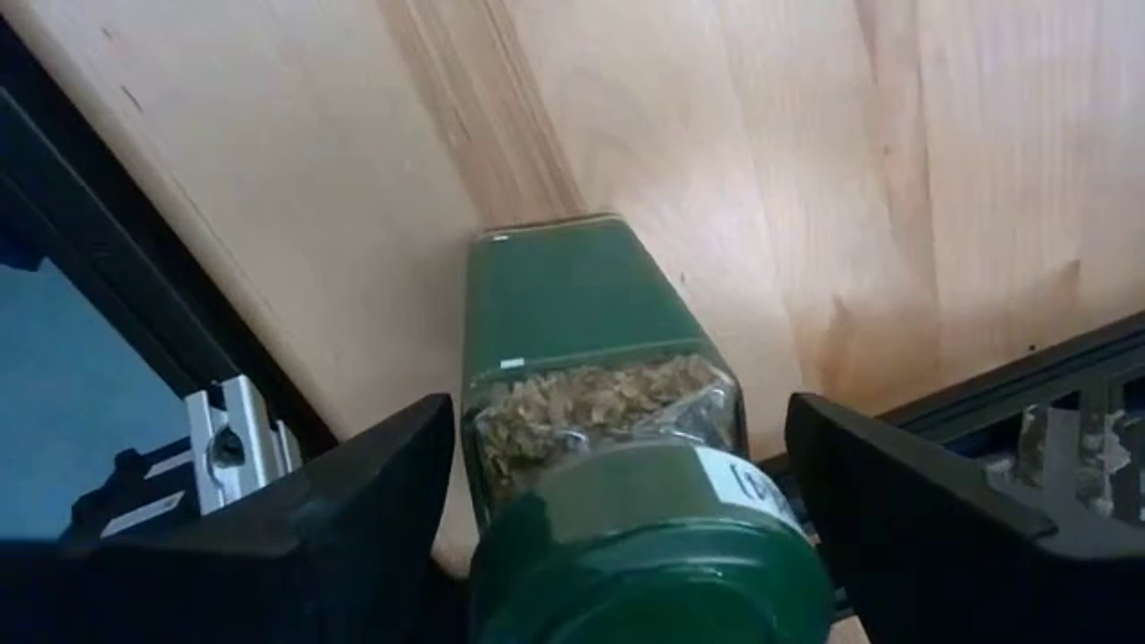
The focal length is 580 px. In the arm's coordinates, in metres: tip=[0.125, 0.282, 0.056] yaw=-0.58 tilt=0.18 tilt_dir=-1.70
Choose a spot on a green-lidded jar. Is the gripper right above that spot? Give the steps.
Green-lidded jar: at (609, 430)
Going straight down, the gripper lands at: (593, 275)
Error right in the picture: about -0.008 m (as if seen from straight overhead; perspective puts the point's pixel right of the landing spot)
Error up in the picture: about 0.015 m (as if seen from straight overhead; perspective puts the point's pixel below the landing spot)
Picture right, in the arm's axes = (cos(yaw), sin(yaw)) = (cos(-0.58), sin(-0.58)) = (0.836, -0.548)
Picture up, in the arm's axes = (-sin(yaw), cos(yaw)) = (0.548, 0.836)
Move = error right * picture right + error up * picture up = -0.008 * (0.836, -0.548) + 0.015 * (0.548, 0.836) = (0.002, 0.017) m
Goal = tip + move = (0.125, 0.282) + (0.002, 0.017) = (0.127, 0.299) m
Length of the move = sqrt(0.002^2 + 0.017^2) = 0.017 m
Lined up (within 0.02 m)? 0.017 < 0.02, so yes
